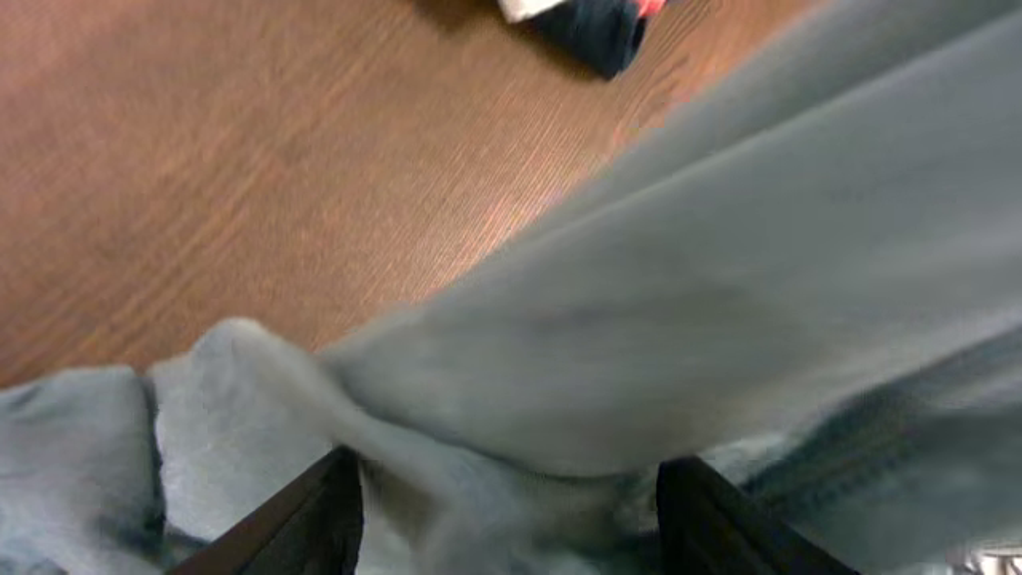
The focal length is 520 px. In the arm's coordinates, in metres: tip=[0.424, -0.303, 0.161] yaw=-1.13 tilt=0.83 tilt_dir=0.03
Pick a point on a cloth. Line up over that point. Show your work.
Cloth: at (760, 289)
Where the gripper would land: (506, 472)
Error right in the image ~ 0.016 m
Error up in the image ~ 0.025 m
Image right, in the arm's axes = (cos(yaw), sin(yaw)) = (cos(-1.13), sin(-1.13)) = (0.427, -0.904)
Image up, in the arm's axes = (-sin(yaw), cos(yaw)) = (0.904, 0.427)
Move = error right * image right + error up * image up = 0.016 * (0.427, -0.904) + 0.025 * (0.904, 0.427) = (0.029, -0.004) m
New position = tip + move = (0.424, -0.303) + (0.029, -0.004) = (0.453, -0.307) m
Distance to move = sqrt(0.029**2 + (-0.004)**2) = 0.029 m
Lined up before moving (within 0.02 m)? 0.029 >= 0.02, so no
